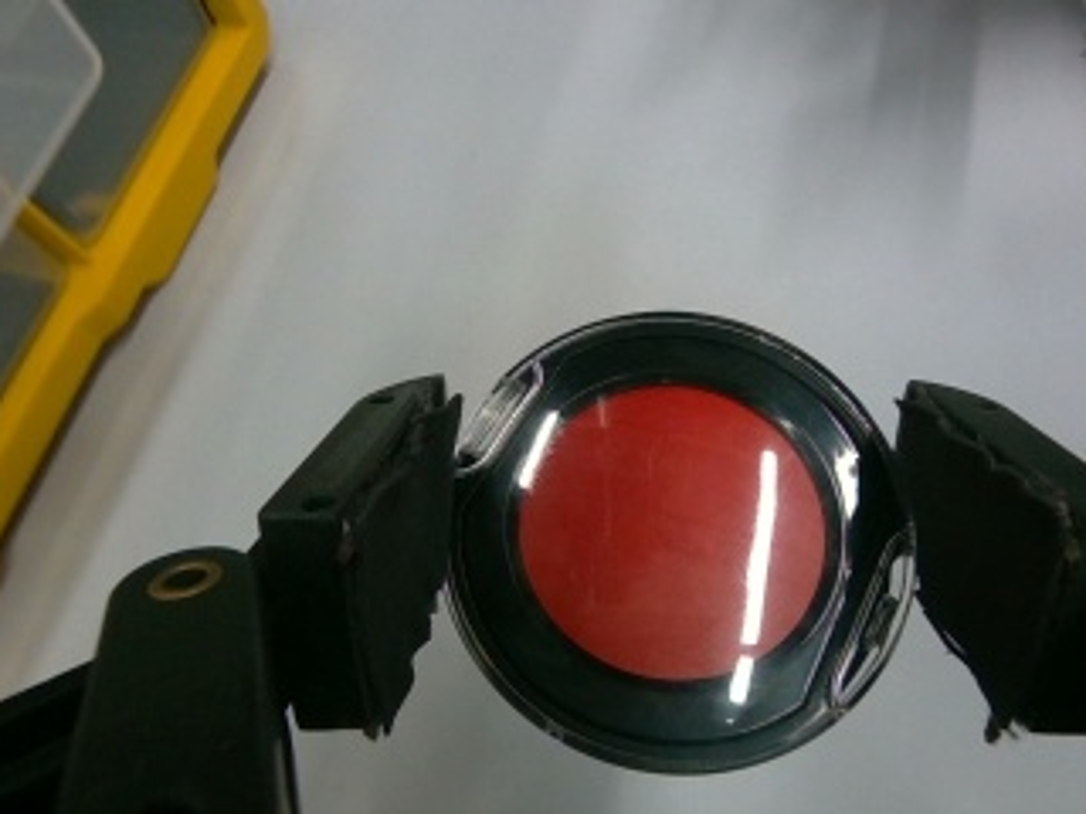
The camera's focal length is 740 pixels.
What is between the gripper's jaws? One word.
Compact
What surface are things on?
They are on a plain, light grey-white surface.
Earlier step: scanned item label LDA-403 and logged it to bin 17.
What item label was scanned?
The scanned item label was LDA-403.
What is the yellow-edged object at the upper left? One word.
Container
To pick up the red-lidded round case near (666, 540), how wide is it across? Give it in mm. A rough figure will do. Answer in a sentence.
It's about 52 mm across.
